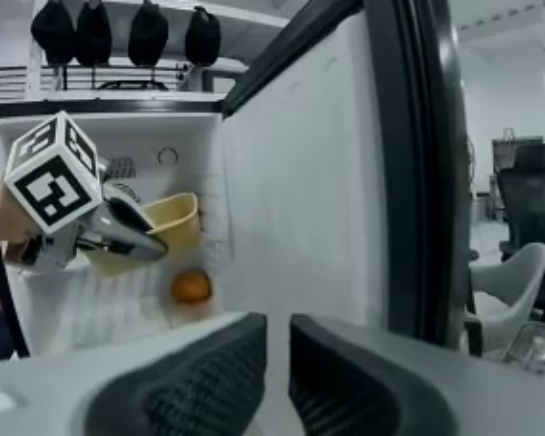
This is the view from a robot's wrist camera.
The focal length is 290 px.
- depth of the surface at (117, 2): 872 mm
- the orange fruit at pixel (188, 289) range from camera: 673 mm
- farther from lens, the surface at (293, 77) or the surface at (238, 190): the surface at (238, 190)
- distance from camera to the surface at (282, 46): 223 mm
- measured depth of the surface at (524, 209): 1370 mm
- the surface at (435, 85) vs the surface at (125, 318) nearer camera: the surface at (435, 85)
